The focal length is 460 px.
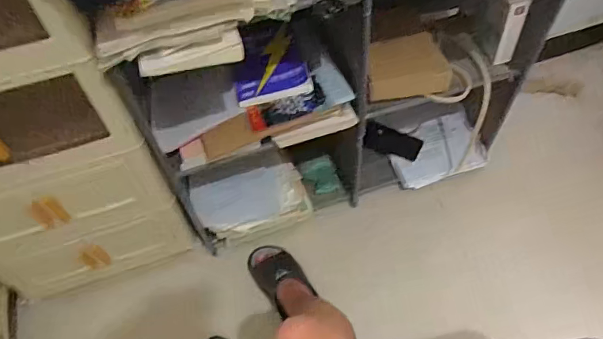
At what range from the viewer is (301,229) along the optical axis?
1149mm

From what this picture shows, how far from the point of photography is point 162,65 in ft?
2.005

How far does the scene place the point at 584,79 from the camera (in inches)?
51.66

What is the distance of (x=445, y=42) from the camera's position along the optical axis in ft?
3.407

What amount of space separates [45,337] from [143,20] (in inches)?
30.61

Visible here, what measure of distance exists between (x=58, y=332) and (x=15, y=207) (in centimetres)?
29.7

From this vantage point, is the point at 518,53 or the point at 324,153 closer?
the point at 518,53

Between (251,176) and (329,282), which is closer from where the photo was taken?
(251,176)

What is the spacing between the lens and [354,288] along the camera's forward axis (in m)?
1.171

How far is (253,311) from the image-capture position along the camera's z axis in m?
1.125

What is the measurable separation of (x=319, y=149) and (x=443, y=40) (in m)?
0.387

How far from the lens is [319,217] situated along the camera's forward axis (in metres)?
1.157

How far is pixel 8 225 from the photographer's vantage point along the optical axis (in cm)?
92.0

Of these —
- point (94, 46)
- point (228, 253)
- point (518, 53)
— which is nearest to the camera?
point (94, 46)

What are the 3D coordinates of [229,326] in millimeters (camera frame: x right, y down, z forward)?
(-178, 387, 1123)

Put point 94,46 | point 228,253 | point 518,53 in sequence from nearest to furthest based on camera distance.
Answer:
point 94,46
point 518,53
point 228,253

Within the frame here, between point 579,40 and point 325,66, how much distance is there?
99.3 centimetres

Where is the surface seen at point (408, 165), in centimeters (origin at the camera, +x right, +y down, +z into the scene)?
(27.4, -1.0, 116.7)

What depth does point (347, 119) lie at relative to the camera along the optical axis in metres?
0.875

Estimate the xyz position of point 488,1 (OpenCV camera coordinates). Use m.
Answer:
(0.400, -0.360, 0.974)

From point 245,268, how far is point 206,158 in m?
0.377

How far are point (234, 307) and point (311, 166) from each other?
1.306 ft

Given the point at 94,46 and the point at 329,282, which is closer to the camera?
the point at 94,46
